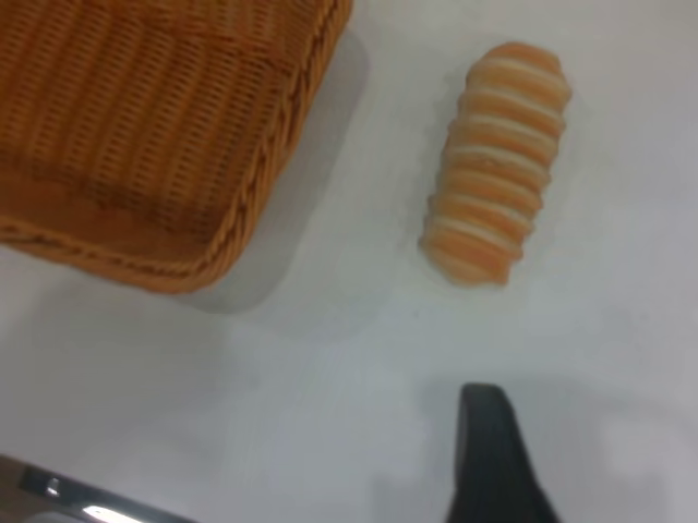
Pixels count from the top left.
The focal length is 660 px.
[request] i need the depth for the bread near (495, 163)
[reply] 37.1 cm
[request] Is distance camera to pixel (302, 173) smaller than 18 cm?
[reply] nope
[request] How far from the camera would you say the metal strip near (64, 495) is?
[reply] 39.1 cm
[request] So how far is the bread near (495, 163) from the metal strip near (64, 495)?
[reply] 31.4 cm
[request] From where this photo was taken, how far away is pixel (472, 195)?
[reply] 36.8 cm
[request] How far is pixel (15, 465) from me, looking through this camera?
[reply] 39.6 cm
